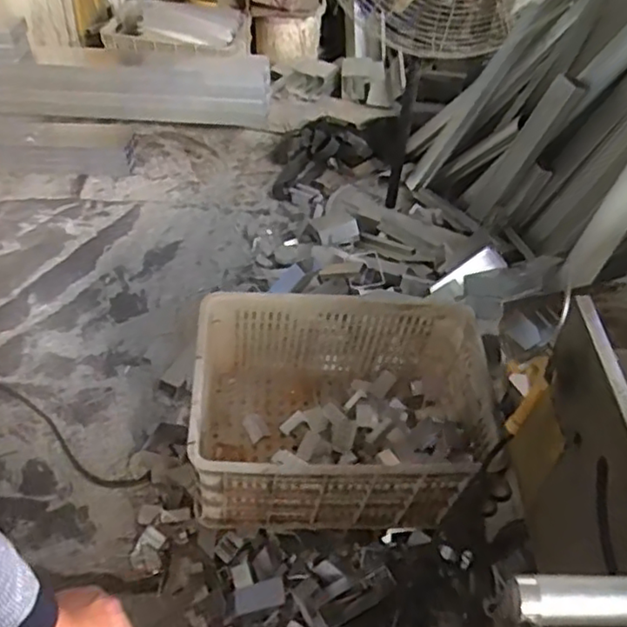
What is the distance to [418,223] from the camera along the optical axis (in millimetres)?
1918

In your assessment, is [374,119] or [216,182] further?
[374,119]

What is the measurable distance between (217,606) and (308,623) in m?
0.191

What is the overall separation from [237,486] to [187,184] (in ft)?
4.430

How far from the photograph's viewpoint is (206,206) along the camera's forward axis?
82.01 inches

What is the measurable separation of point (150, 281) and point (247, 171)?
55.0 cm

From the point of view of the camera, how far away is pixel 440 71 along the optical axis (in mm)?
2293

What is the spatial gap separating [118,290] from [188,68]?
31.60 inches

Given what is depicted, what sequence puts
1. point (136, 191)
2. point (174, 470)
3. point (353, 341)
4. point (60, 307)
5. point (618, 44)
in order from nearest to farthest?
point (353, 341), point (174, 470), point (618, 44), point (60, 307), point (136, 191)

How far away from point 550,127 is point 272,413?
3.644 ft

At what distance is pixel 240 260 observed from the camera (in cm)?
196.8

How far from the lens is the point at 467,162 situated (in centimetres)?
202.0

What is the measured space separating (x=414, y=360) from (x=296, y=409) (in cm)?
25.7

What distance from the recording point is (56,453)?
1.492 meters

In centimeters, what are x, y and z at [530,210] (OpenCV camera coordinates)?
(61.6, -29.3, 187.4)

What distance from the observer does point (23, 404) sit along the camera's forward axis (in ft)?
5.163

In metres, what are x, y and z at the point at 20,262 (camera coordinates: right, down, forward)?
(-0.833, -0.146, 1.845)

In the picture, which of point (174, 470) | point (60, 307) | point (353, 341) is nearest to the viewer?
point (353, 341)

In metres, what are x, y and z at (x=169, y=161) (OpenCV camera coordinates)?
(-0.492, -0.519, 2.219)

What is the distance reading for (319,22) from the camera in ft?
7.727

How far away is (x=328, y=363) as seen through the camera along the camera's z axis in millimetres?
1325

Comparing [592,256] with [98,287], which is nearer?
[592,256]

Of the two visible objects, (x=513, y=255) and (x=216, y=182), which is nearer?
(x=513, y=255)
